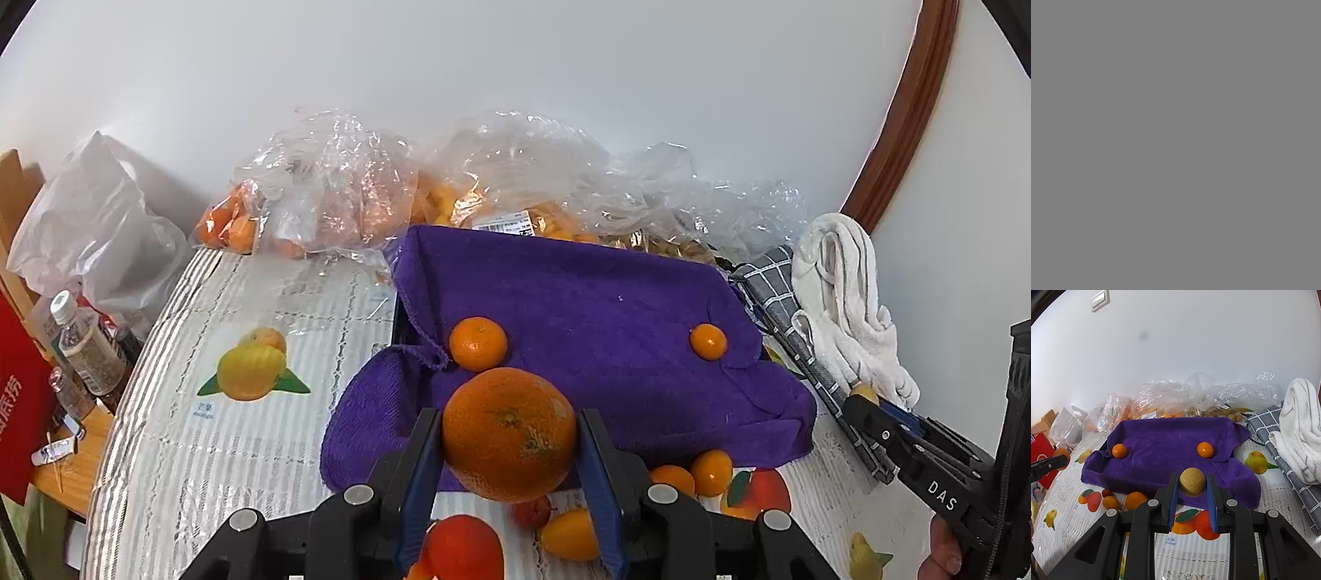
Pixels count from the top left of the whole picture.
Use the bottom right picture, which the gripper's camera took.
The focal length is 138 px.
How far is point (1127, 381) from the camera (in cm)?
43.8
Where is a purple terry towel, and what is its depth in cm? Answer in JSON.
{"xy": [1167, 437], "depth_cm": 35.8}
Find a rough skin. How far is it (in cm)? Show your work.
Pixel: (1192, 482)
Edges: (1192, 467), (1192, 497)
Size in the image = 497 - 467 = 30 px
True size: about 2.5 cm
Distance = focal length * true size / size in the image = 138 * 2.5 / 30 = 11.5 cm
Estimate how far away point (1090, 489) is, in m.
0.25
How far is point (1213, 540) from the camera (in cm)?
16.5
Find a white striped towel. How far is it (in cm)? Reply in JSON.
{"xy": [1307, 432], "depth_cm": 18.6}
